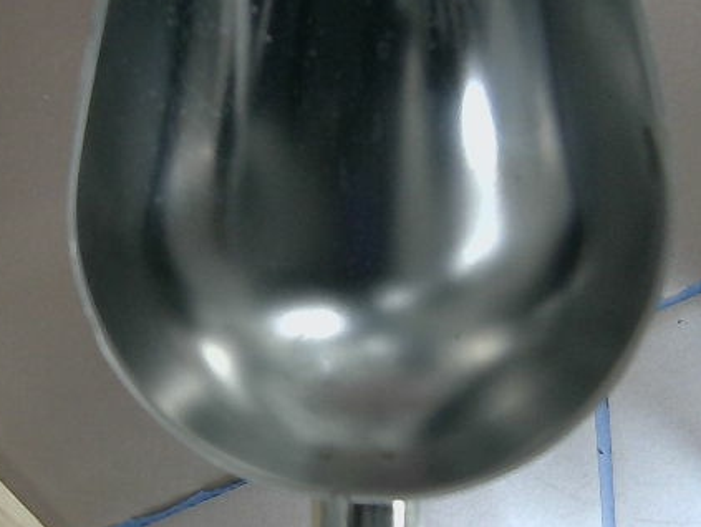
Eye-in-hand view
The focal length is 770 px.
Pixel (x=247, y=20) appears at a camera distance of 10.1 cm.
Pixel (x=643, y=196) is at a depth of 17.6 cm.
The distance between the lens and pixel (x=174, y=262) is 10.8 cm.
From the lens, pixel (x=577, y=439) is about 52.1 cm away.
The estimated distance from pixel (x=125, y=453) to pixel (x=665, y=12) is 34.9 cm.
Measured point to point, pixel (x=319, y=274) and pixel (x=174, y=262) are 2.1 cm apart.
